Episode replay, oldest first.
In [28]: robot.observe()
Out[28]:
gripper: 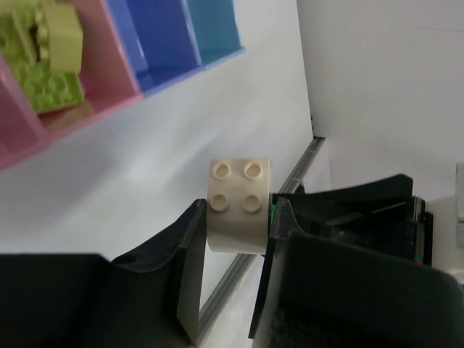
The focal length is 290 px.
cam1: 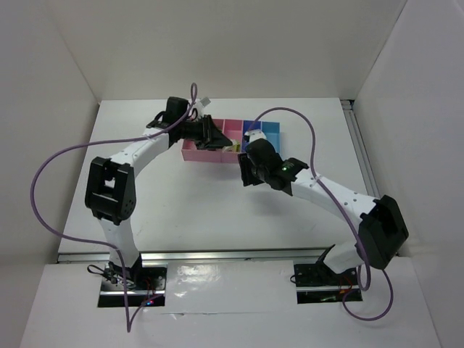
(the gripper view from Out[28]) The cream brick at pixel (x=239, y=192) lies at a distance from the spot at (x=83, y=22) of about 17.1 centimeters.
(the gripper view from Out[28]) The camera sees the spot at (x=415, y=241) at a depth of 19.5 centimeters.
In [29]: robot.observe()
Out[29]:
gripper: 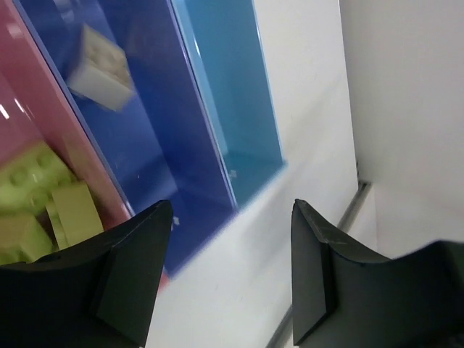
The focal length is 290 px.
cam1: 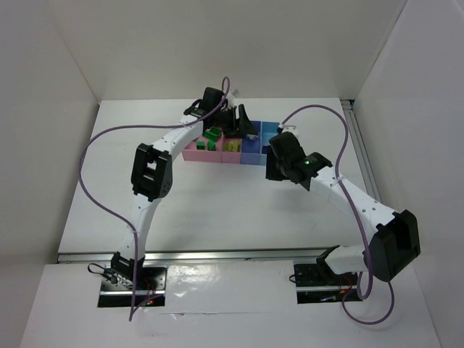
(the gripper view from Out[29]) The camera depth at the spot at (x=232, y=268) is 35.4 centimeters.
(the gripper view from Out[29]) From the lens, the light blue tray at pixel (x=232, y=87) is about 25.9 centimeters away.
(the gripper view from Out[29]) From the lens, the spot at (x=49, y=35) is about 17.2 centimeters away.
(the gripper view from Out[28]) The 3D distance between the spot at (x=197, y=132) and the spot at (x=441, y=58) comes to 51.2 centimeters.
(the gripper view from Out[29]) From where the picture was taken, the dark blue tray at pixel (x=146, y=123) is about 23.1 centimeters away.
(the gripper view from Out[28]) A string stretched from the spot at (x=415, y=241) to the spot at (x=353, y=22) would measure 54.7 centimeters.
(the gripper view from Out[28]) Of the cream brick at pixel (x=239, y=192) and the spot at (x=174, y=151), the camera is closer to the cream brick at pixel (x=239, y=192).
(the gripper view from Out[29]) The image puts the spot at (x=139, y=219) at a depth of 11.3 centimeters.
